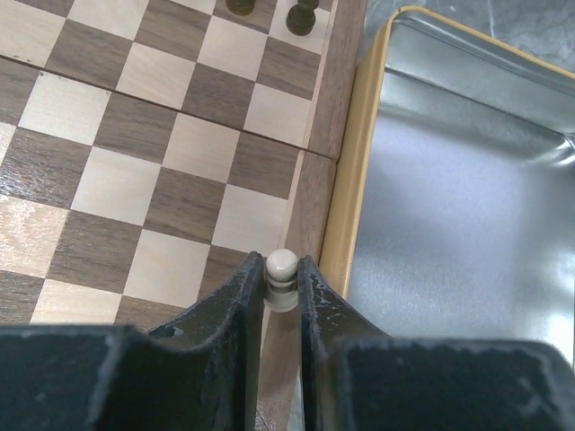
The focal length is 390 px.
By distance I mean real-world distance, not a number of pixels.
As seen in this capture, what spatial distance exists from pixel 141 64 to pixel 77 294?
0.109 metres

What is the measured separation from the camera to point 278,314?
177 mm

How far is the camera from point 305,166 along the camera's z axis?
0.196m

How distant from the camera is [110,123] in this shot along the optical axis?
0.178m

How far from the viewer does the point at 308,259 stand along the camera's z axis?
13.7 cm

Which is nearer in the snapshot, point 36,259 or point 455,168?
point 36,259

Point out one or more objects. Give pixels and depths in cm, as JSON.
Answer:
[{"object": "tin", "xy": [351, 193], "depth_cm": 17.2}, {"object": "board", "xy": [99, 171], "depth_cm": 17.3}, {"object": "pale pawn", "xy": [281, 266], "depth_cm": 13.2}]

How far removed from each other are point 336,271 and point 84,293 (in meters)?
0.105

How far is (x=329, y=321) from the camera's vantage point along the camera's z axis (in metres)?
0.085

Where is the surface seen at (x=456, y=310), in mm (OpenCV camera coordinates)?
(100, 56, 224)

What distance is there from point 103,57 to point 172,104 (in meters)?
0.038

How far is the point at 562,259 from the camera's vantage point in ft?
0.822

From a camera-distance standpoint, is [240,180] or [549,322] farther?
[549,322]

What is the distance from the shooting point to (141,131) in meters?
0.181

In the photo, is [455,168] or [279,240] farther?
[455,168]

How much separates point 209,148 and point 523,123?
21.9 cm

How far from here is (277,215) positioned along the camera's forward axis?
0.188 metres

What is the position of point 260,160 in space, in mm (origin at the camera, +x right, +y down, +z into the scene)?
(-13, -27, 192)
